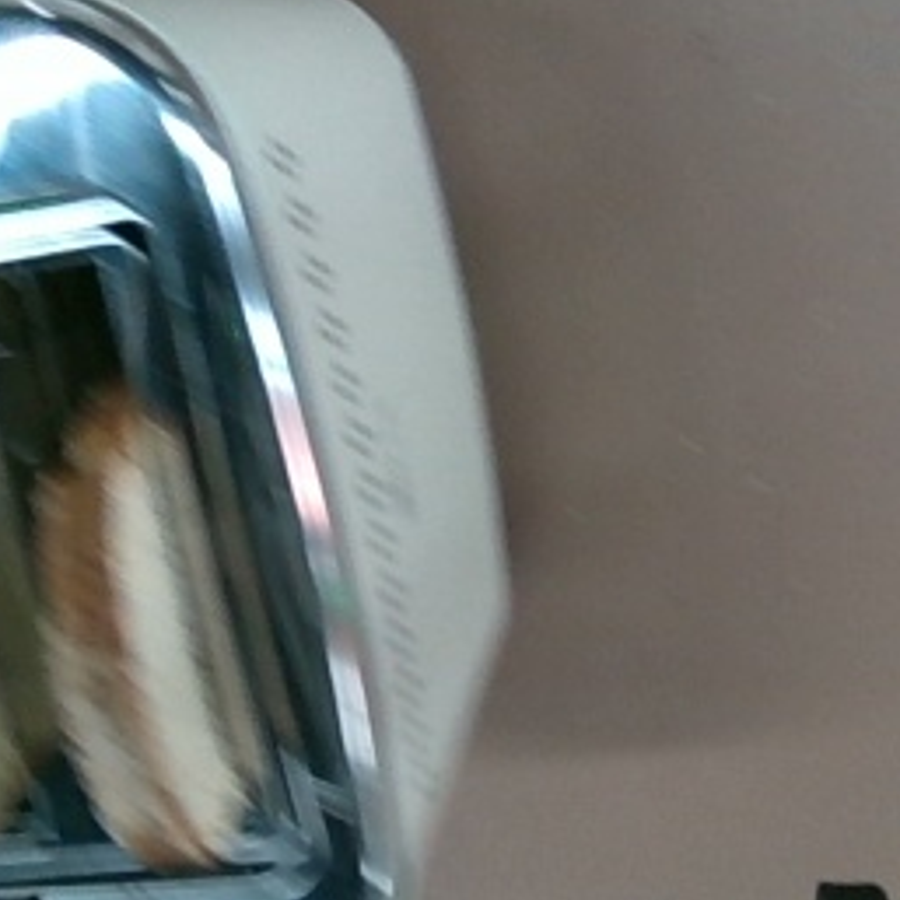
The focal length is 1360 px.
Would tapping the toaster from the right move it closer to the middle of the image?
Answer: no
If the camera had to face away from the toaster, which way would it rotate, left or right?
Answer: right
